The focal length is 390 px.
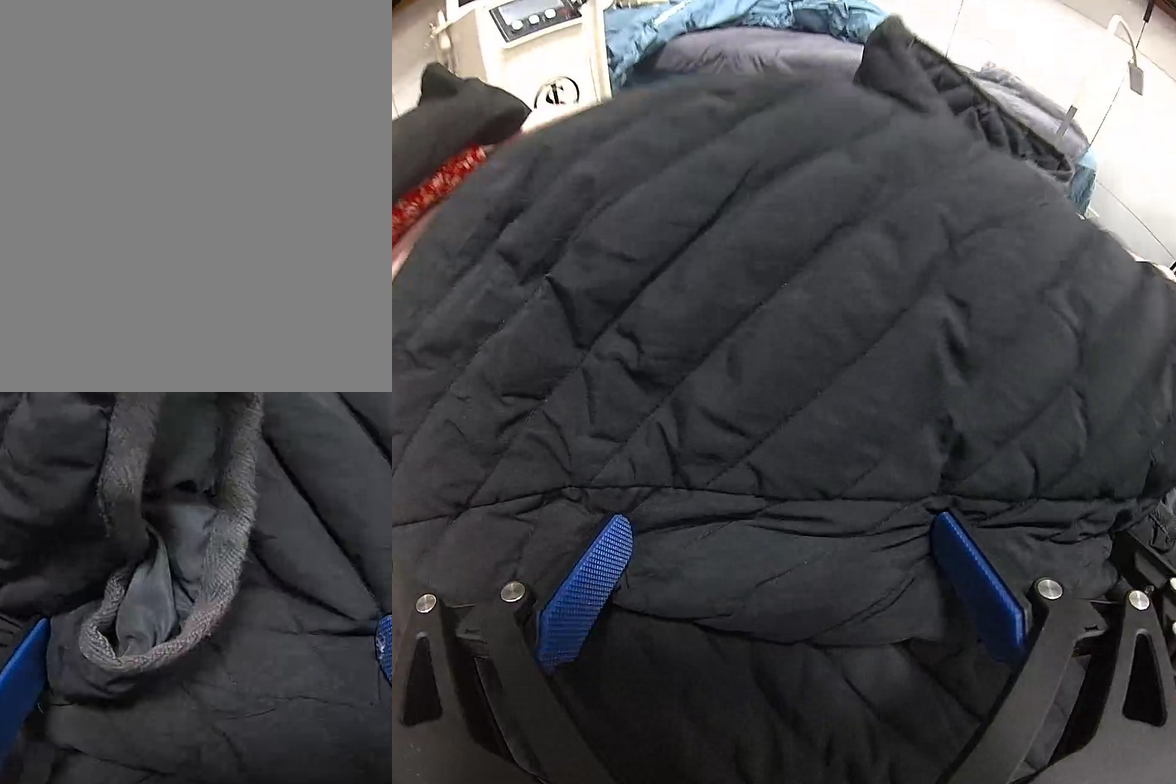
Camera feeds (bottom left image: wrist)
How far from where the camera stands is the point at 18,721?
0.088 metres

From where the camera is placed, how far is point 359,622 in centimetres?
10.0

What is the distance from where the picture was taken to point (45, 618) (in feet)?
0.350

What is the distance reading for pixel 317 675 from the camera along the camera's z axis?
9.7 centimetres

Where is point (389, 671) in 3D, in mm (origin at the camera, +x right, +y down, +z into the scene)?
(52, 25, 96)

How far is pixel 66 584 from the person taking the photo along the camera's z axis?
0.333 ft

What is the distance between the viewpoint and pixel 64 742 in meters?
0.100

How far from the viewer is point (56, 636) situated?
0.343 ft

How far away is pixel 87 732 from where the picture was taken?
100 millimetres

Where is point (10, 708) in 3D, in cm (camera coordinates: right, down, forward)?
(-4.4, 3.1, 8.4)

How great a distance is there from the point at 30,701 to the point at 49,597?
30 millimetres

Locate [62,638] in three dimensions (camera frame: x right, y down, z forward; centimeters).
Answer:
(-3.7, 1.5, 10.4)

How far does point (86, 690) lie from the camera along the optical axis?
0.318ft
